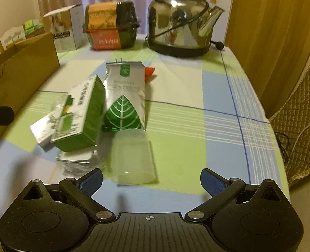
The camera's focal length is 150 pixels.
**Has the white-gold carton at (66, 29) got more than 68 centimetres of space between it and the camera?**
no

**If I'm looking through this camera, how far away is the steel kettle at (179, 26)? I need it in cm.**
38.2 centimetres

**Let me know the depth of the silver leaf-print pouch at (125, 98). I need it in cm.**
25.6 centimetres

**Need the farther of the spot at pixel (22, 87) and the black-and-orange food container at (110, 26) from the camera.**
the black-and-orange food container at (110, 26)

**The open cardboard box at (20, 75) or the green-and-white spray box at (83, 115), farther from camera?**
the open cardboard box

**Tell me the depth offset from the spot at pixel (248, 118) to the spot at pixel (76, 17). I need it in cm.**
15.3 centimetres

